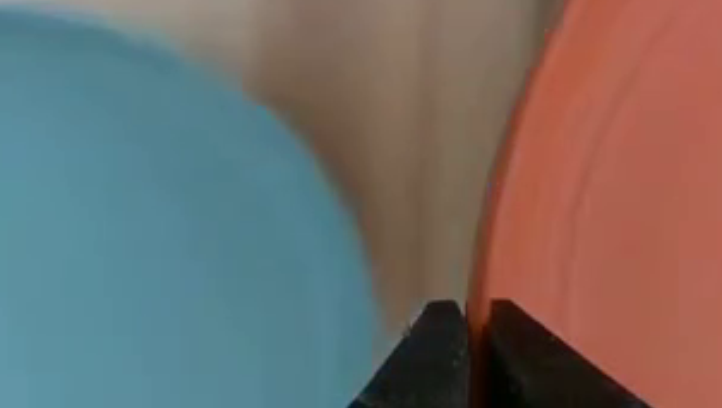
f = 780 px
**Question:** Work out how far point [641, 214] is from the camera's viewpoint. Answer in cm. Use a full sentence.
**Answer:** The z-distance from the camera to point [641, 214] is 12.8 centimeters.

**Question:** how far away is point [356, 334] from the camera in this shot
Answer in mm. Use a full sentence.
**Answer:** In this image, the depth of point [356, 334] is roughly 245 millimeters.

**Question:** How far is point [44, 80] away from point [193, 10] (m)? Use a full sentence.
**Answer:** Going straight from point [44, 80] to point [193, 10] covers 0.043 meters.

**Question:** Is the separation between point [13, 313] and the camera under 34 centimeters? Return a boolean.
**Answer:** true

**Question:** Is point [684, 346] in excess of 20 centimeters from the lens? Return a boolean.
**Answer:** false

